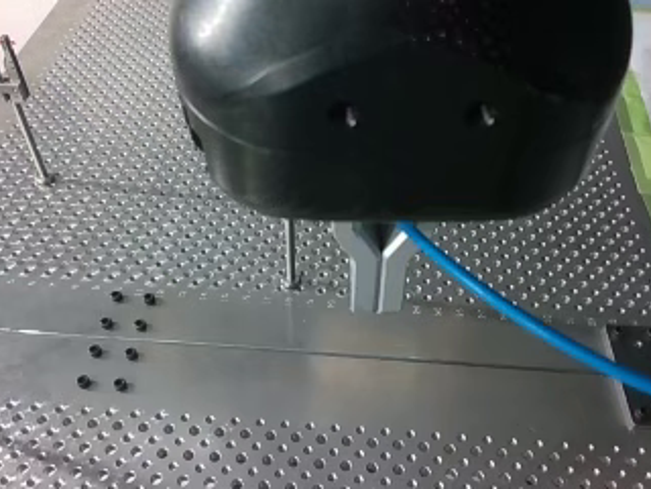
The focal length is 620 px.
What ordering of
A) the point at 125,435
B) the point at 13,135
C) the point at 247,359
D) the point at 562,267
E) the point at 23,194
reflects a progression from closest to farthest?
1. the point at 125,435
2. the point at 247,359
3. the point at 562,267
4. the point at 23,194
5. the point at 13,135

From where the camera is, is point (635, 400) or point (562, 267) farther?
point (562, 267)

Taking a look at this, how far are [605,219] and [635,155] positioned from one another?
0.131 metres

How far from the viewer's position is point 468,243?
63.2 centimetres

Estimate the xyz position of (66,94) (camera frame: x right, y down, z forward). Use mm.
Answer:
(-328, -189, 794)

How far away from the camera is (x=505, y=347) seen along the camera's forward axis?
0.546m

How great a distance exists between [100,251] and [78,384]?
0.152 m

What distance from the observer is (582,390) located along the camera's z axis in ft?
1.700

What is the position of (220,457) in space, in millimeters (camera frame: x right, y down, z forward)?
(-81, 164, 474)

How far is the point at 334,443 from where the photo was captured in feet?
1.580

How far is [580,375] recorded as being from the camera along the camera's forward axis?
0.528 m

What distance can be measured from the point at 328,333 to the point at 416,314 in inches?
3.30

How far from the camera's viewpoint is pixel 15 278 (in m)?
0.587

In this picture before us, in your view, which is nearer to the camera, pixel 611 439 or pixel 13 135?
pixel 611 439

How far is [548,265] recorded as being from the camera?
0.613 meters

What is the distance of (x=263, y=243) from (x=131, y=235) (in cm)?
13.5

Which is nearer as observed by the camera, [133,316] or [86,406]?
[86,406]

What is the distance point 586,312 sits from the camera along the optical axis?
574mm

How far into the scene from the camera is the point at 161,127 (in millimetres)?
755

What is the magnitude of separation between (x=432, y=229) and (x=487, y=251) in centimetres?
6.1

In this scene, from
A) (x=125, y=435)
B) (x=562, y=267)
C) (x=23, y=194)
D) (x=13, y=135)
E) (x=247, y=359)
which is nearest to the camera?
(x=125, y=435)

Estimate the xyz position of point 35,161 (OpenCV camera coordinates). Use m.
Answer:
(-0.306, -0.087, 0.660)

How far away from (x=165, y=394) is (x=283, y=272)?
16.3 cm
